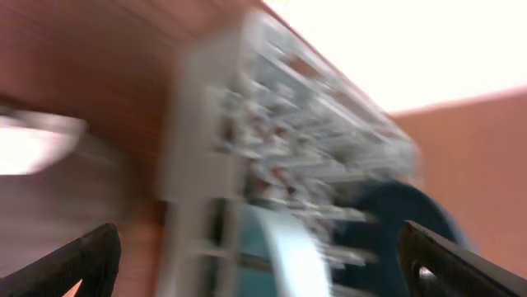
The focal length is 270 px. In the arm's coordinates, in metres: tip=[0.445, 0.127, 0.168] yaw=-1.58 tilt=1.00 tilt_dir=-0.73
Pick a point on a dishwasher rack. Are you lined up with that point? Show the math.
Dishwasher rack: at (280, 140)
Going straight down, the gripper lands at: (105, 227)
Gap right in the image ≈ 0.196 m
Gap up in the image ≈ 0.110 m
Image right, in the arm's axes = (cos(yaw), sin(yaw)) = (cos(-1.58), sin(-1.58)) = (-0.009, -1.000)
Image up, in the arm's axes = (-sin(yaw), cos(yaw)) = (1.000, -0.009)
Move = gap right · image right + gap up · image up = 0.196 · (-0.009, -1.000) + 0.110 · (1.000, -0.009) = (0.108, -0.197) m
Goal = tip + move = (0.445, 0.127) + (0.108, -0.197) = (0.553, -0.070) m
Distance to move = √(0.108² + (-0.197)²) = 0.225 m
Lined up (within 0.02 m)? 0.225 ≥ 0.02, so no
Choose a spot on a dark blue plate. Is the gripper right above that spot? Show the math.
Dark blue plate: at (386, 216)
Going straight down, the gripper lands at: (105, 227)
Gap right in the image ≈ 0.313 m
Gap up in the image ≈ 0.012 m
Image right, in the arm's axes = (cos(yaw), sin(yaw)) = (cos(-1.58), sin(-1.58)) = (-0.009, -1.000)
Image up, in the arm's axes = (-sin(yaw), cos(yaw)) = (1.000, -0.009)
Move = gap right · image right + gap up · image up = 0.313 · (-0.009, -1.000) + 0.012 · (1.000, -0.009) = (0.009, -0.313) m
Goal = tip + move = (0.445, 0.127) + (0.009, -0.313) = (0.454, -0.186) m
Distance to move = √(0.009² + (-0.313)²) = 0.313 m
Lined up (within 0.02 m)? 0.313 ≥ 0.02, so no
